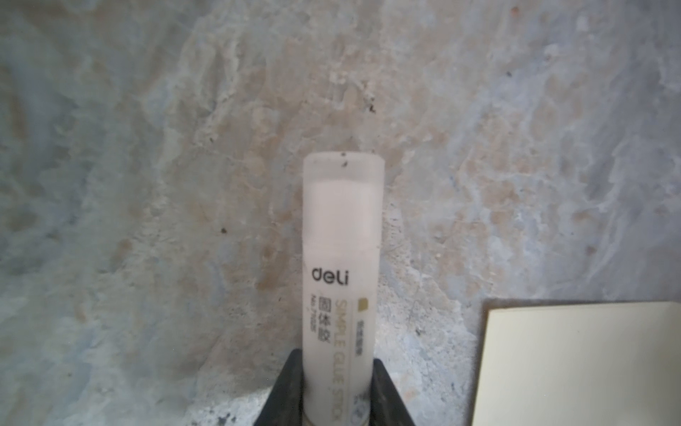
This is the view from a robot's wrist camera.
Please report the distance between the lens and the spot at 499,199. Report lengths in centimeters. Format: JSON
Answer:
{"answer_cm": 10.0}
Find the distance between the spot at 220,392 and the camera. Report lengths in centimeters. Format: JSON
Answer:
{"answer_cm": 9.5}
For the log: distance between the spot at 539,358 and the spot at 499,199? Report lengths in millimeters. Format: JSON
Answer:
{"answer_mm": 76}
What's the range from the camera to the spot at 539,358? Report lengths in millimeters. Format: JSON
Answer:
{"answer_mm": 113}
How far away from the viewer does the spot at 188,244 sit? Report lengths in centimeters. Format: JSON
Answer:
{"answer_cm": 8.5}
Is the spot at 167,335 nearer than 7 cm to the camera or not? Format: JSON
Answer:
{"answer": false}
